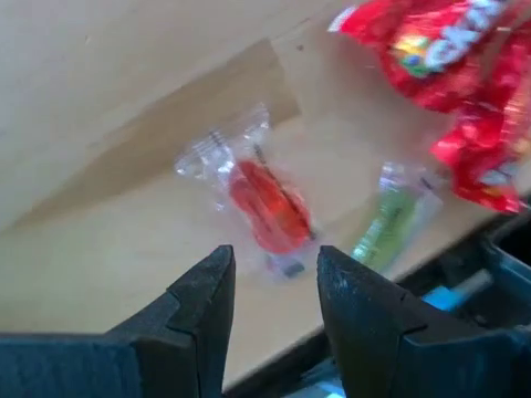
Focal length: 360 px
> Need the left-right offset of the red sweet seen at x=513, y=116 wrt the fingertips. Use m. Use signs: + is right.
0.093
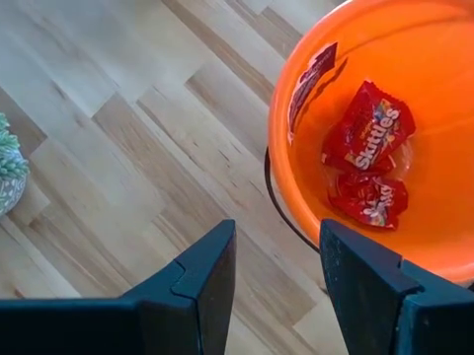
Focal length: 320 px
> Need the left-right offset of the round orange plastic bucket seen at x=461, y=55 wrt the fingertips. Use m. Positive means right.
0.123
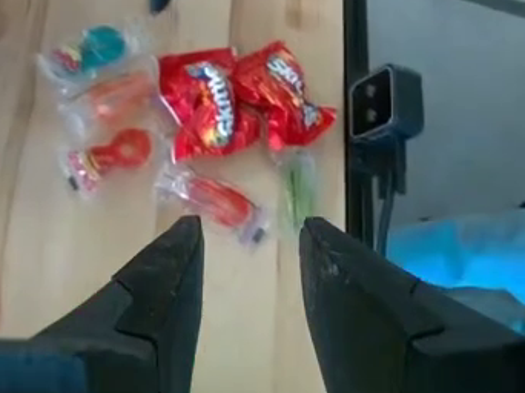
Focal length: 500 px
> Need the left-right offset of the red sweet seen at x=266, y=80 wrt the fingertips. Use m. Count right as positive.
0.027
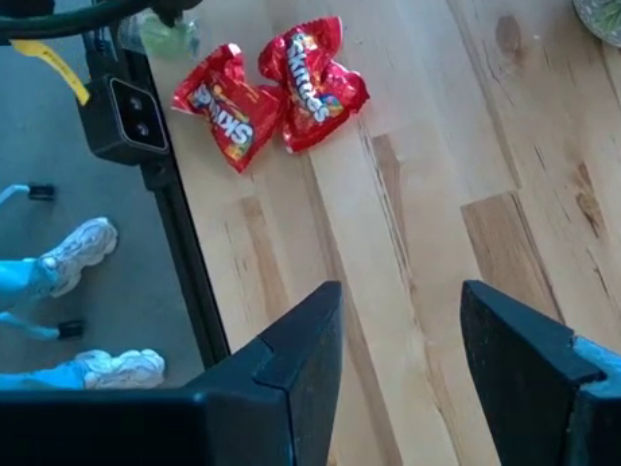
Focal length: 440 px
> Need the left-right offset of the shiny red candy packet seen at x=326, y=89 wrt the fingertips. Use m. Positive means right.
-0.038
